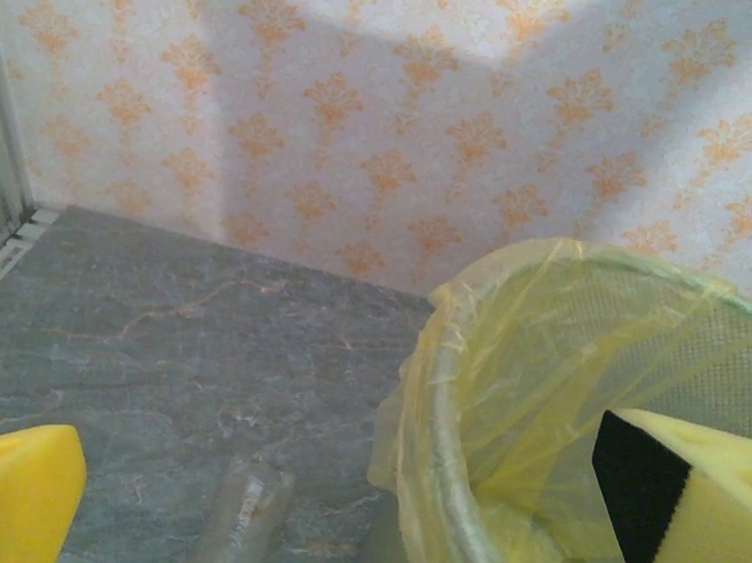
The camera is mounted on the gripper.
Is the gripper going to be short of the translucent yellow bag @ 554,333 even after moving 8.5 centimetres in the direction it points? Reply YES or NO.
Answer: YES.
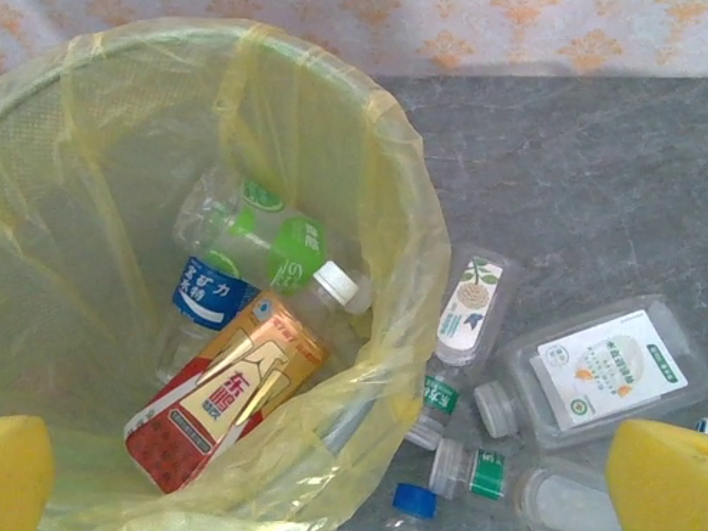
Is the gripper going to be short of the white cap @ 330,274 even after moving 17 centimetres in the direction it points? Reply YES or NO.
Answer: YES.
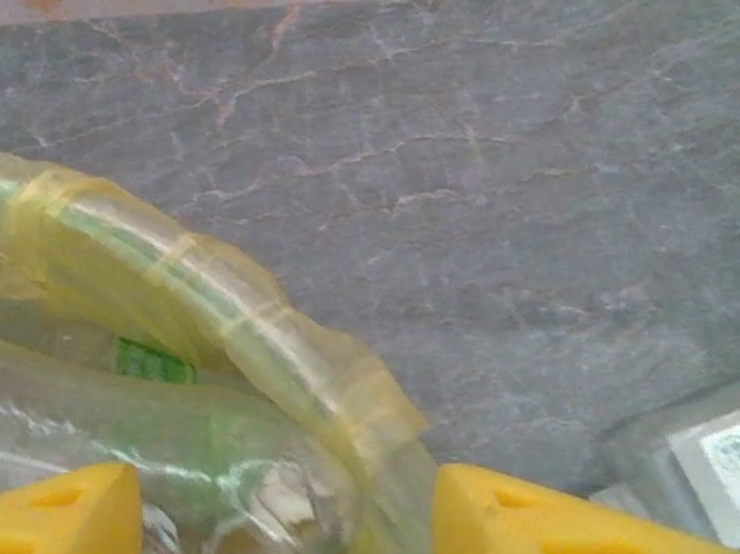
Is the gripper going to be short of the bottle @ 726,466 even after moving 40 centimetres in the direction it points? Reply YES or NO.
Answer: NO.
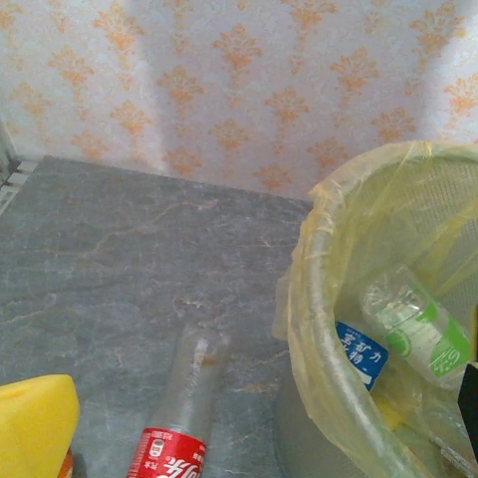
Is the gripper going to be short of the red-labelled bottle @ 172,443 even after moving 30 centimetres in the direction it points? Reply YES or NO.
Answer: NO.
